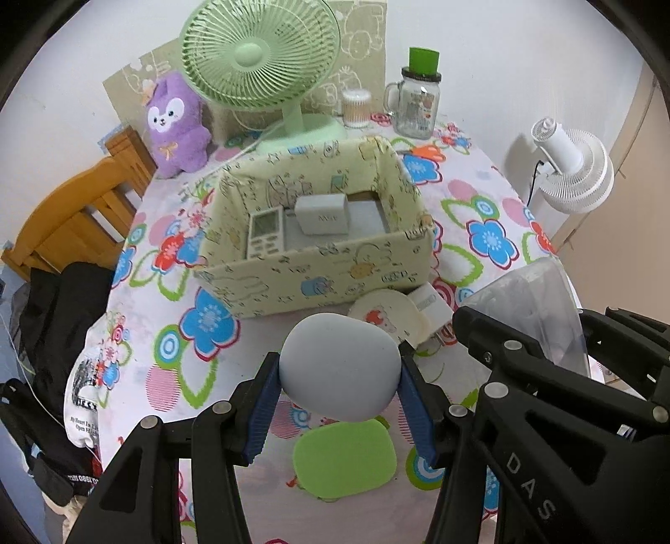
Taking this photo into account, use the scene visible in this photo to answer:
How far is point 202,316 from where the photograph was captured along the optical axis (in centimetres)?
27.7

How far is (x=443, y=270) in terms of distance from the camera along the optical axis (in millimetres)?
286

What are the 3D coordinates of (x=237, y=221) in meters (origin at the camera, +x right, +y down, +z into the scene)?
(-0.115, -0.080, 0.270)

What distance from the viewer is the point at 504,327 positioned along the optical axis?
8.8cm

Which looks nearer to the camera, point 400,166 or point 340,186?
point 400,166

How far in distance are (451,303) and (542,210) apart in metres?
1.079

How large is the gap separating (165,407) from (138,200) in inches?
23.75

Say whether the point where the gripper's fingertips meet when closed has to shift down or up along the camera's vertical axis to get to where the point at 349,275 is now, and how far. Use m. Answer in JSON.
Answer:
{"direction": "up", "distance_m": 0.049}

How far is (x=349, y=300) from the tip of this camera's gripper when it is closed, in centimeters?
13.4

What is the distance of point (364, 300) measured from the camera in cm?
25.2

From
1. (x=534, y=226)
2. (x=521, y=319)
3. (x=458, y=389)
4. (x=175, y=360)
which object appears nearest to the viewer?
(x=521, y=319)

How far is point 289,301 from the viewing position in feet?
0.795

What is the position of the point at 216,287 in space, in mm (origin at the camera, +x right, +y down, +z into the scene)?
(-104, -4, 203)

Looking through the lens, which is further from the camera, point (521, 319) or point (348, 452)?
point (348, 452)

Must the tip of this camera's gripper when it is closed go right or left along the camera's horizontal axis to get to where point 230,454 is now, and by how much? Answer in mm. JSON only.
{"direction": "left", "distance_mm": 31}

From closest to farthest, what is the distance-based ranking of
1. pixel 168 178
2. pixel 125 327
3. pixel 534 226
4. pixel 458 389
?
pixel 458 389, pixel 125 327, pixel 534 226, pixel 168 178

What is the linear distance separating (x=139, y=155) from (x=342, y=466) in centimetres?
67.6

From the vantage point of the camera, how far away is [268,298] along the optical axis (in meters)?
0.232

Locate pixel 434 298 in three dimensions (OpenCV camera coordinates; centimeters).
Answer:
(9.6, 0.7, 24.4)

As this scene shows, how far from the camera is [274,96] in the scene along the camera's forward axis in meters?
0.271

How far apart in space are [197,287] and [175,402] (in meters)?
0.147

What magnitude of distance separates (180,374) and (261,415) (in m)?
0.231

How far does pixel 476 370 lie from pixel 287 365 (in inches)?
8.45

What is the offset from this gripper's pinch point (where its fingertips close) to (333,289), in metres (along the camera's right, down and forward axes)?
(-0.004, -0.037, 0.104)

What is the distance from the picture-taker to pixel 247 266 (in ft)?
0.607

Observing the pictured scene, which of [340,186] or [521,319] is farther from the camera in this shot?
[340,186]

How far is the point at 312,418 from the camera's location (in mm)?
223
